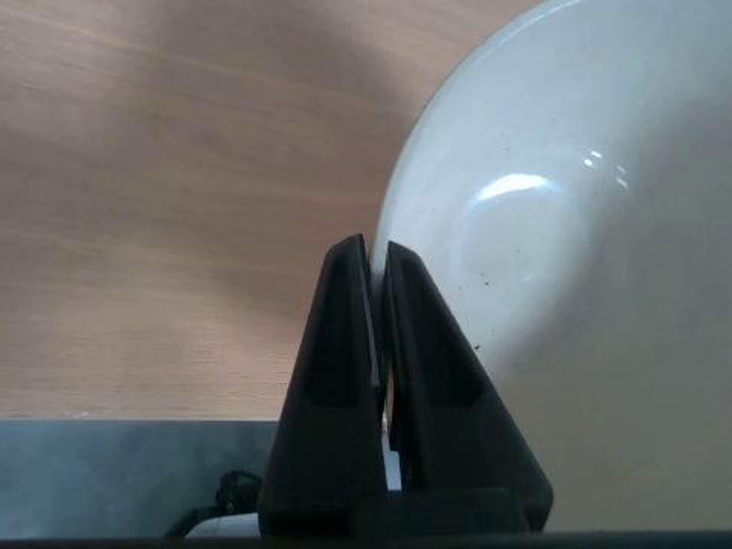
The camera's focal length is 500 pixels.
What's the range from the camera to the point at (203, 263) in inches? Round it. 8 in
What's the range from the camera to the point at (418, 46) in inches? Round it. 10 in
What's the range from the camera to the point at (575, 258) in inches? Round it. 8 in
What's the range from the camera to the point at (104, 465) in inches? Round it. 31 in
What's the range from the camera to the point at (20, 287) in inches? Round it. 6 in
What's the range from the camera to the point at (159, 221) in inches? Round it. 7 in
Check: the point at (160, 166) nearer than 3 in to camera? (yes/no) No
